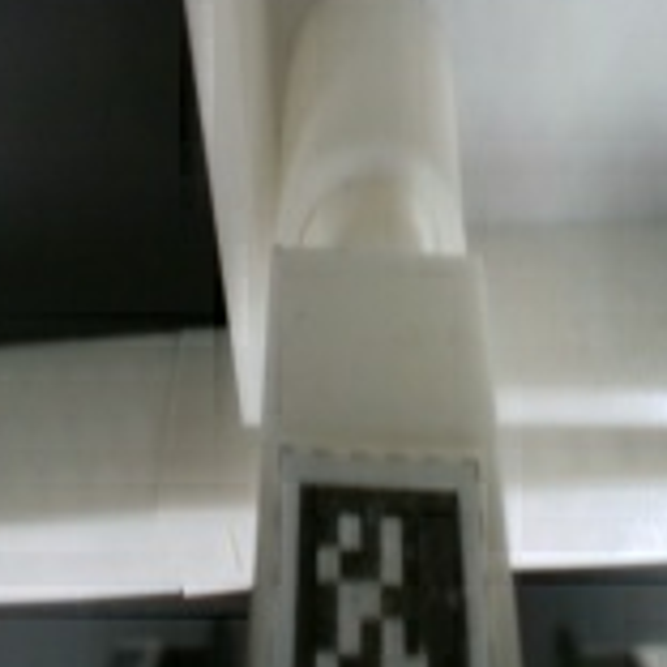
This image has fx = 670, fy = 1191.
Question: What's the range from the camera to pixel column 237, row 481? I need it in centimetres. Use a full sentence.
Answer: The z-distance from the camera to pixel column 237, row 481 is 15.3 centimetres.

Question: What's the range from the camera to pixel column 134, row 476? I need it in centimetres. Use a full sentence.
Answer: The z-distance from the camera to pixel column 134, row 476 is 15.6 centimetres.

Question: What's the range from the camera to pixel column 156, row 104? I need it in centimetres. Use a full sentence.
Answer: The z-distance from the camera to pixel column 156, row 104 is 14.2 centimetres.

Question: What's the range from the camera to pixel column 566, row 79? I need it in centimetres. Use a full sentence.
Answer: The z-distance from the camera to pixel column 566, row 79 is 13.5 centimetres.

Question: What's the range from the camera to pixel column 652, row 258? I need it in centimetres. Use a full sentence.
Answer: The z-distance from the camera to pixel column 652, row 258 is 15.3 centimetres.

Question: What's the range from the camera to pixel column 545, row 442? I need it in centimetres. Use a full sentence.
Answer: The z-distance from the camera to pixel column 545, row 442 is 14.7 centimetres.

